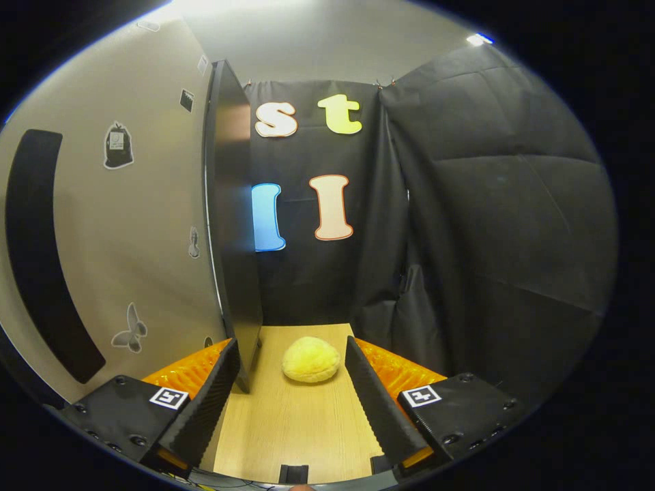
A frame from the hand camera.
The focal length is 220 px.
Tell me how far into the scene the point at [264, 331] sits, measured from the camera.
That's 669 millimeters.
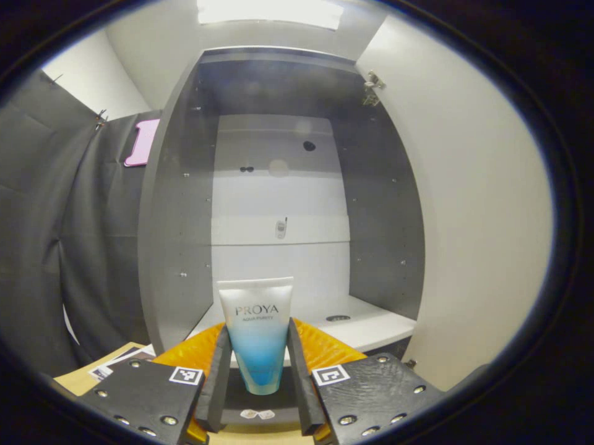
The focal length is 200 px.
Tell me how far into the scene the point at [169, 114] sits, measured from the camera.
That's 189 millimeters.
